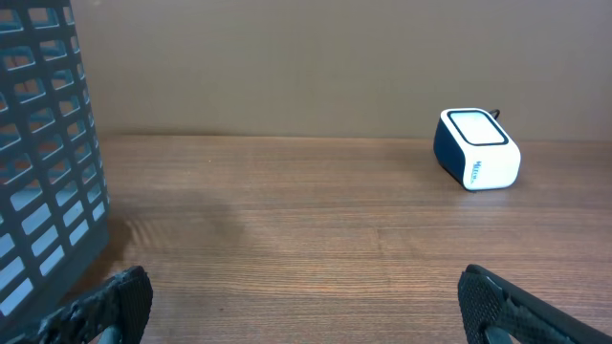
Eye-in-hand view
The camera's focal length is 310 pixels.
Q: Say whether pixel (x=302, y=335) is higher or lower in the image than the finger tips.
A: lower
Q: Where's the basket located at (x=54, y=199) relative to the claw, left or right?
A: left
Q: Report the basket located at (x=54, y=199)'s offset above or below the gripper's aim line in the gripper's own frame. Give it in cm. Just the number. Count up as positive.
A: -5.9
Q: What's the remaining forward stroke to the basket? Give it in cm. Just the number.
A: 14.7
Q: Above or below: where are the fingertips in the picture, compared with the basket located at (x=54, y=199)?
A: below
